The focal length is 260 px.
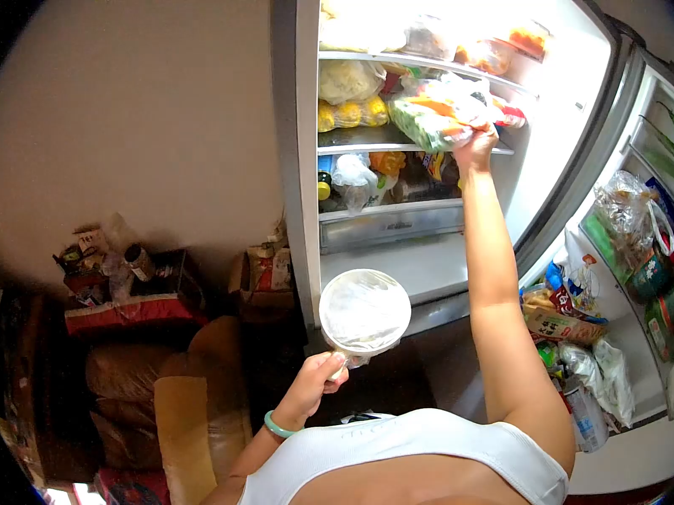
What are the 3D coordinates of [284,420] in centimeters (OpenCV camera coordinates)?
(-8.3, 25.6, 33.0)

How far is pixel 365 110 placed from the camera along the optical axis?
15.48 inches

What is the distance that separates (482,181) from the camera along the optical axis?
0.345 meters

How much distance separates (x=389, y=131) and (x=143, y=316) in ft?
3.766

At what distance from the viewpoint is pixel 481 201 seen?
1.125ft

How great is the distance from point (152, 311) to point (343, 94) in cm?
108.4

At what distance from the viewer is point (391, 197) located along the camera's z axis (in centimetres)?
63.7

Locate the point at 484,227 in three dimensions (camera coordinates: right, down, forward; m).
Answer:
(0.216, -0.036, 0.338)

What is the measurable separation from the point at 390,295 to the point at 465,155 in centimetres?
26.4

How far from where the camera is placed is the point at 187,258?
0.979 m

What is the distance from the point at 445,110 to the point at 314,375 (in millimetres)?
441

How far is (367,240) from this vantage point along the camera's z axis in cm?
55.2

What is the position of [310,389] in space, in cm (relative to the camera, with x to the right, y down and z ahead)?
(-4.1, 20.1, 34.1)

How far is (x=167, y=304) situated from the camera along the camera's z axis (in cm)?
91.2

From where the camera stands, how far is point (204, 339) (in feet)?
2.516

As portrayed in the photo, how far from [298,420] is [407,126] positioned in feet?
1.554

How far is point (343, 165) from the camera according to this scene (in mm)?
389
